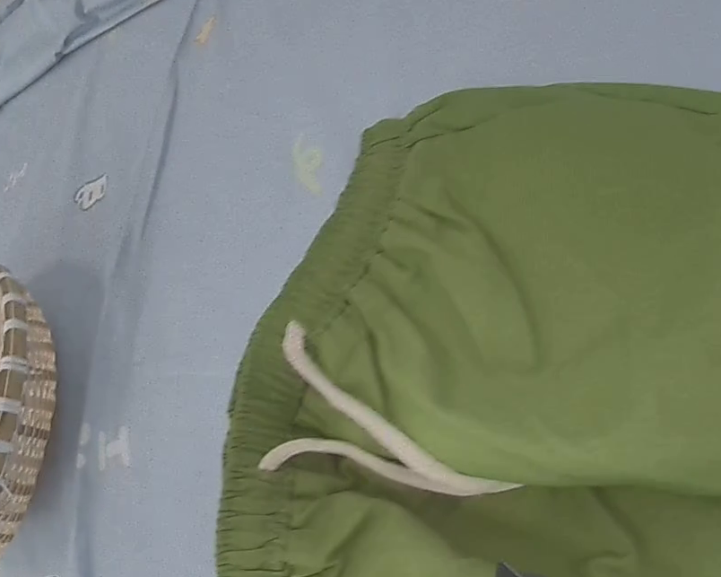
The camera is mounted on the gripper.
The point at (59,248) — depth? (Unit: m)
The range from the camera to the point at (59,248) is 0.382 meters.

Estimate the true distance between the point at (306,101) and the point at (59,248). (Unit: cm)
As the crow flies, the point at (306,101) to the point at (59,248) is 26.8 centimeters.

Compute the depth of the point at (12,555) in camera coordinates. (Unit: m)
The point at (12,555) sits 0.271 meters from the camera.

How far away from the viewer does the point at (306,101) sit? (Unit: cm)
Looking through the camera, the point at (306,101) is about 31.8 centimeters away.

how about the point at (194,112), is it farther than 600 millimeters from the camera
No.

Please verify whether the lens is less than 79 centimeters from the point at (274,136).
Yes.

